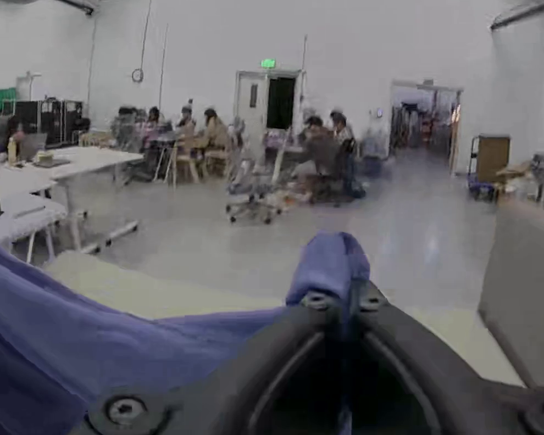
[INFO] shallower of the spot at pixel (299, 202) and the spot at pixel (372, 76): spot at pixel (299, 202)
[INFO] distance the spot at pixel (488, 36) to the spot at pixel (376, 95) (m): 3.2
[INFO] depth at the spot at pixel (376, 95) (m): 6.1
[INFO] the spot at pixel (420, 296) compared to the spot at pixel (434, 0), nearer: spot at pixel (420, 296)
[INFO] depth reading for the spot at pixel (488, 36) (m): 5.1
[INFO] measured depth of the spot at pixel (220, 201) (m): 4.3
